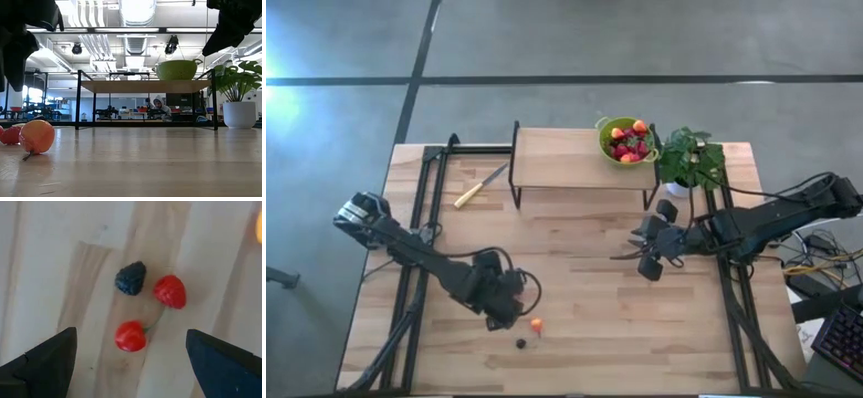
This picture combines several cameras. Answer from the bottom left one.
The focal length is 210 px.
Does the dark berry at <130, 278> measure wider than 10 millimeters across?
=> Yes
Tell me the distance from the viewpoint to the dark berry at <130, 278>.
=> About 0.16 meters
